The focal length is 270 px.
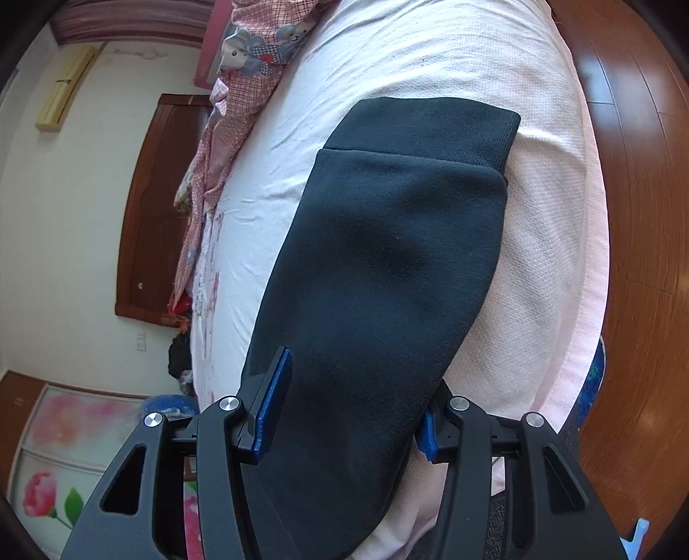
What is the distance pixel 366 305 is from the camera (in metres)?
0.118

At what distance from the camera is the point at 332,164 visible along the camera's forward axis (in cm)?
14.8

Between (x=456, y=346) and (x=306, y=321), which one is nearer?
(x=456, y=346)

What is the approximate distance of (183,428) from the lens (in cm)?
6.7

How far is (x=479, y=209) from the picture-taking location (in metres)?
0.088

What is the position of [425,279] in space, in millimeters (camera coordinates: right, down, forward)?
(31, -4, 99)

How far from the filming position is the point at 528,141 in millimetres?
92

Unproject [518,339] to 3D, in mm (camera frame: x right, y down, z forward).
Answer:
(80, 23, 103)

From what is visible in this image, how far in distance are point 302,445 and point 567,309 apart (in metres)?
0.175

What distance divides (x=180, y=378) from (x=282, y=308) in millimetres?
1951

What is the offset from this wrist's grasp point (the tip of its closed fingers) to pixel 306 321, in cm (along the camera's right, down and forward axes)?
(-2.3, -1.8, 1.7)

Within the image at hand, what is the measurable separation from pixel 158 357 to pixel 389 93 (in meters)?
2.375

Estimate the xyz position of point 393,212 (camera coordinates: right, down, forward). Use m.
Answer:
(0.021, -0.033, 0.110)

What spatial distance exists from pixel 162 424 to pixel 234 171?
715 mm

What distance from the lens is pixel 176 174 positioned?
1.508 m

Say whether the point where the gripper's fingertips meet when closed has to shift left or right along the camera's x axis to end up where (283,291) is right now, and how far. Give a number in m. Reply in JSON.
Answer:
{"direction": "left", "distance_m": 0.041}

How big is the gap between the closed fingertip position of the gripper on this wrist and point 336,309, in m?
0.027

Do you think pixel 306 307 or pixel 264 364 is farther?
pixel 264 364

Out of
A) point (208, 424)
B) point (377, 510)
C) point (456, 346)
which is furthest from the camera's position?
point (377, 510)

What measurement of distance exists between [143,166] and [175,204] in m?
0.587

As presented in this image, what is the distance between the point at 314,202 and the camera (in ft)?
0.493

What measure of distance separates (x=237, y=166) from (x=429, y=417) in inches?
27.52

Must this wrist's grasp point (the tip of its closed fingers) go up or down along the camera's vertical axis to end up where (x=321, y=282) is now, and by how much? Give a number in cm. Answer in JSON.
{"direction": "up", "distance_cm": 4.0}

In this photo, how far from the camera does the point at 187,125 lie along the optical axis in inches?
56.73

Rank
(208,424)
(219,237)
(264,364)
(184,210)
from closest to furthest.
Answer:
(208,424)
(264,364)
(219,237)
(184,210)

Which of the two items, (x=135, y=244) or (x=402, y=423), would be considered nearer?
(x=402, y=423)

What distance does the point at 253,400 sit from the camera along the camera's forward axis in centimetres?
8.3
